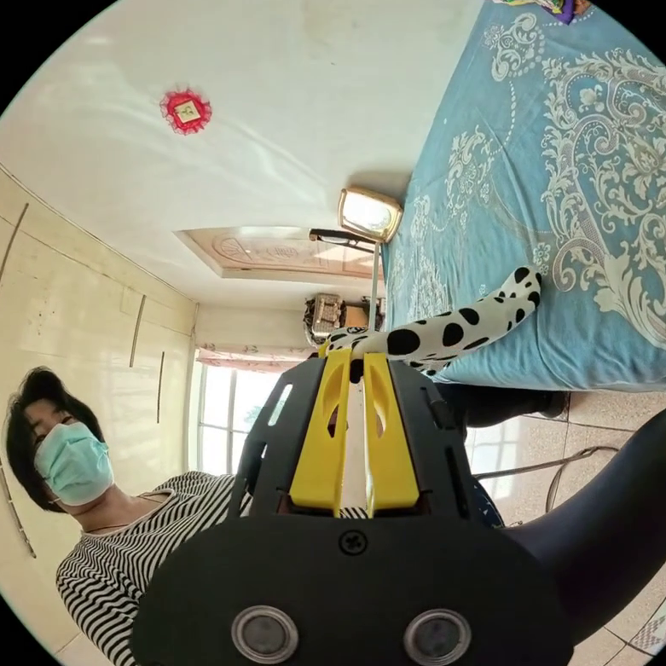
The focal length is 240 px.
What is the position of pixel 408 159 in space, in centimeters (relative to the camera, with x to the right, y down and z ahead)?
(43.3, -108.8, 122.7)

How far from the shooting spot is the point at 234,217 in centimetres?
205.7

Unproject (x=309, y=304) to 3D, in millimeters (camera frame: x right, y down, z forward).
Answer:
(-387, -489, 4000)

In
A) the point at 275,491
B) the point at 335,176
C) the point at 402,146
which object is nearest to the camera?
the point at 275,491

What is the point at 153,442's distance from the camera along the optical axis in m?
3.54

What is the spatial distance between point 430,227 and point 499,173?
0.58 meters

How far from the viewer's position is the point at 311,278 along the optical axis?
3.50 meters

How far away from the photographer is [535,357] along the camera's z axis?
340mm

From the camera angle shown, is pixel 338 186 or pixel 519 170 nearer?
pixel 519 170

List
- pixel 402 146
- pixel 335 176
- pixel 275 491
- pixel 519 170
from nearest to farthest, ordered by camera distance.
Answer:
pixel 275 491 < pixel 519 170 < pixel 402 146 < pixel 335 176

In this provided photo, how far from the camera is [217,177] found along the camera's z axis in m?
1.52

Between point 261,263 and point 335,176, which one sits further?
point 261,263

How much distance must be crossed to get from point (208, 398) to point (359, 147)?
549.8cm

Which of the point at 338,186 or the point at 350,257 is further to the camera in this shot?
the point at 350,257

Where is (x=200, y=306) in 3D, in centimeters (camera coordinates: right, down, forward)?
(-292.3, -63.1, 488.5)

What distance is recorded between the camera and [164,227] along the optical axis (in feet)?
7.01

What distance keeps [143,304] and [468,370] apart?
4.55 metres

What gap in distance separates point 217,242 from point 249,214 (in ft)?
3.23

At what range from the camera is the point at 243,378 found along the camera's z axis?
4999 millimetres

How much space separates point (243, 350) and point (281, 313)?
3.468 feet

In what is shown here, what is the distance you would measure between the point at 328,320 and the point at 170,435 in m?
4.06

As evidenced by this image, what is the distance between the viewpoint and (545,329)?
0.31 meters

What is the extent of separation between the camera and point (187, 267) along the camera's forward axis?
3.20 m
